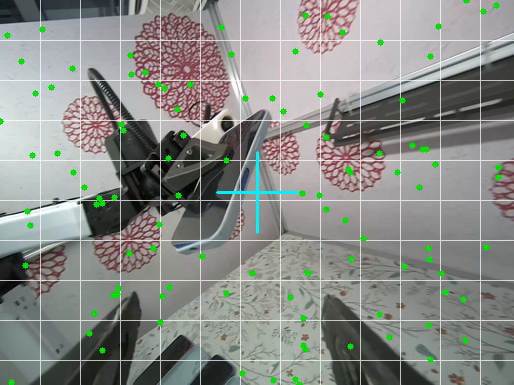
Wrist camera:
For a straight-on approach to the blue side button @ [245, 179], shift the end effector 1.1 cm to the right and 1.7 cm up.
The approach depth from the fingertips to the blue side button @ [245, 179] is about 8.9 cm.
